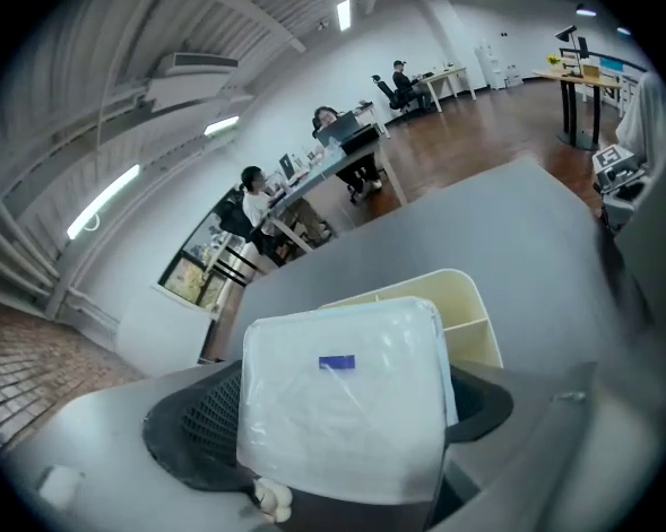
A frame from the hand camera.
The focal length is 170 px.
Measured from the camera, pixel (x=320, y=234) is 207.4 centimeters away.
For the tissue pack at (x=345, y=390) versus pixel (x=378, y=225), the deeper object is pixel (x=378, y=225).
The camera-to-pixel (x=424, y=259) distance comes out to 31.9 centimeters.
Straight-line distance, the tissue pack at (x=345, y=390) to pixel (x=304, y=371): 2.1 centimeters.
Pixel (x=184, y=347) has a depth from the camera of 228.0 centimeters.
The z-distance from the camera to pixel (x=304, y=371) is 7.0 centimeters.
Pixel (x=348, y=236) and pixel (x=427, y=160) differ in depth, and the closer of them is pixel (x=348, y=236).
